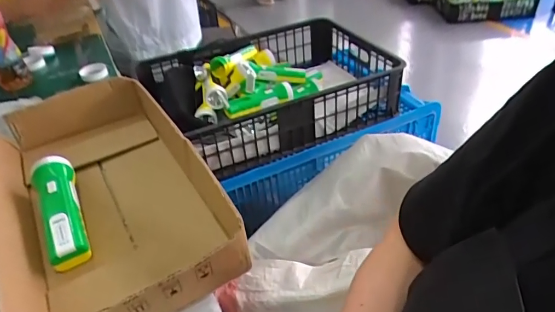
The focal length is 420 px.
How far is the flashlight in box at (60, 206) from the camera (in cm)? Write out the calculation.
Edges: (47, 156), (74, 267)
Physical span ≈ 14.1 cm
Span in the image = sqrt((74 - 47)^2 + (267 - 156)^2) = 114 px
Distance = focal length * physical span / span in the image = 420 * 14.1 / 114 = 51.9 cm
